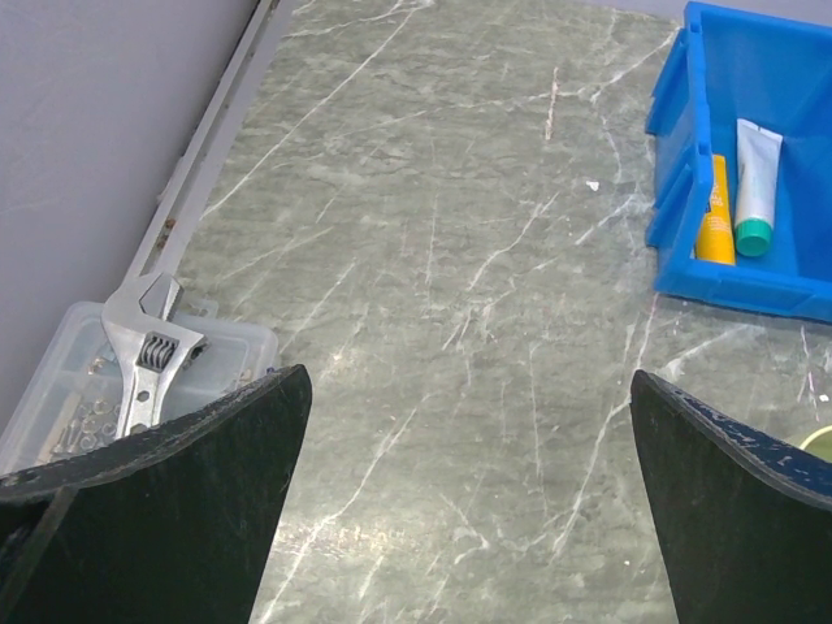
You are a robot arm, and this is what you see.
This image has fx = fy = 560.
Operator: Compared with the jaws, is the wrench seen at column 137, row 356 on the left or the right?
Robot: left
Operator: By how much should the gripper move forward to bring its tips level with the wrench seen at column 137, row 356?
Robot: 4.4 in
